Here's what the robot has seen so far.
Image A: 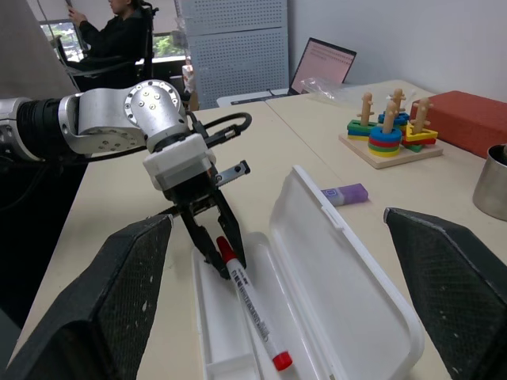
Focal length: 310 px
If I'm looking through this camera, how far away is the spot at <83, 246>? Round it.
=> 38 cm.
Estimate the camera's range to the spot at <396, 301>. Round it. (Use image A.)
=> 17 cm.
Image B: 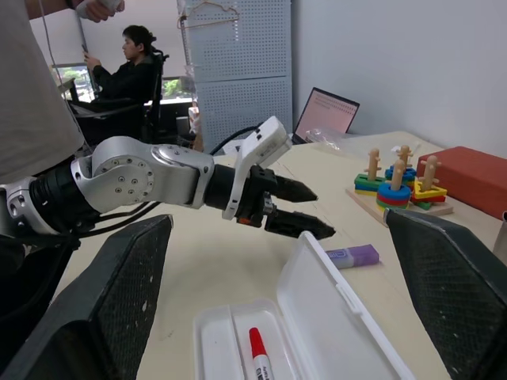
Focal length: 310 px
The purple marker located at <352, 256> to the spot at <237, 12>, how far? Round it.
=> 129 cm.
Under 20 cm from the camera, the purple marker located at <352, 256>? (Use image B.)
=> No.
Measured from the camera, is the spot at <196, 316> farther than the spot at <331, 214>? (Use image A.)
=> Yes.
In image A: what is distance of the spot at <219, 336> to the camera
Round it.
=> 26 cm.
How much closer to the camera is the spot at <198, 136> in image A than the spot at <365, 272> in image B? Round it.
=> 12 cm.
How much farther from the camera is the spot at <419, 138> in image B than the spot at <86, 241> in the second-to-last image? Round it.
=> 43 cm.
